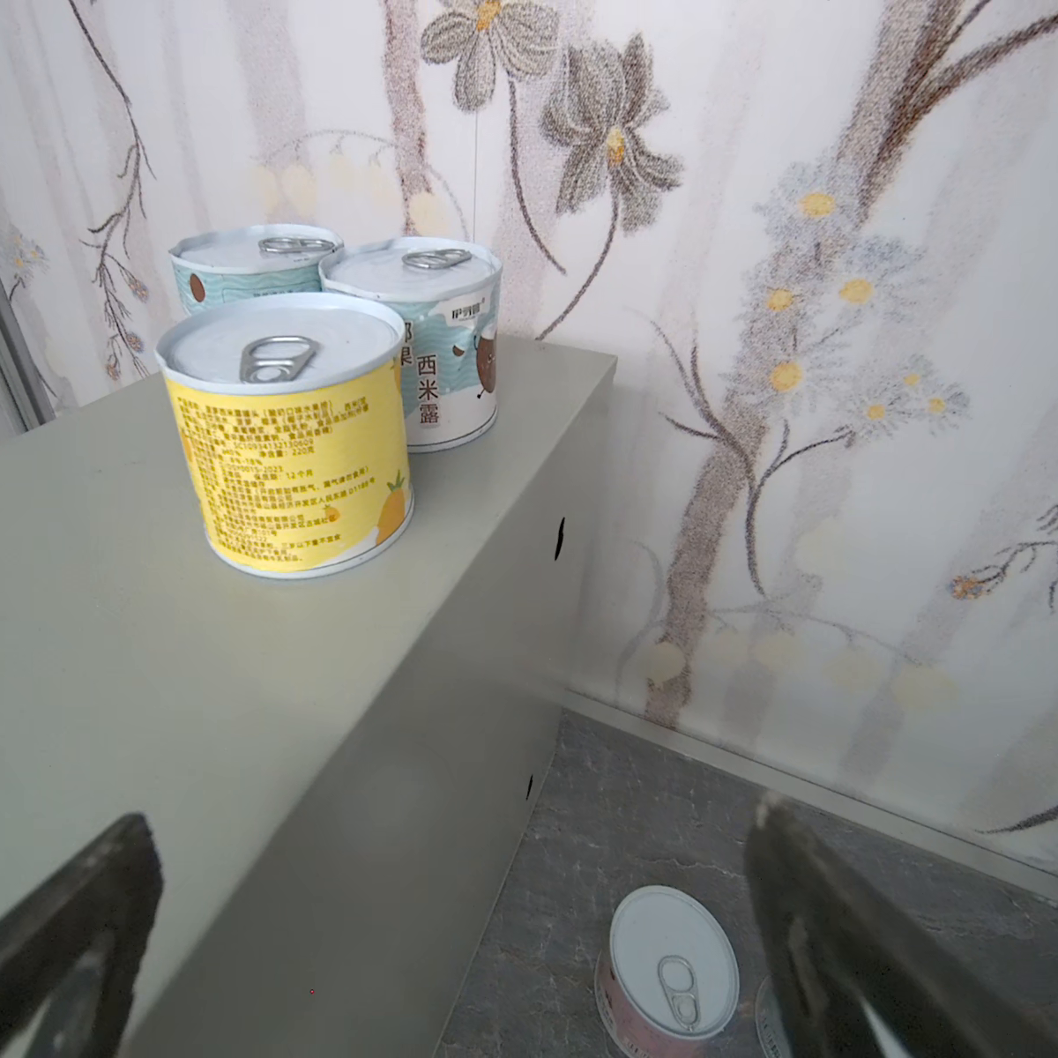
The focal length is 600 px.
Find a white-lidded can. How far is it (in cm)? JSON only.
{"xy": [243, 262], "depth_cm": 25.6}
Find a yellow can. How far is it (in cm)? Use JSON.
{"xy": [284, 365], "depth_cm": 17.2}
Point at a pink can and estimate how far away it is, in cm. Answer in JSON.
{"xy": [666, 986], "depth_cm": 35.1}
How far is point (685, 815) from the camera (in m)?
0.495
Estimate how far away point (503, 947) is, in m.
0.420
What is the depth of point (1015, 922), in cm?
43.2
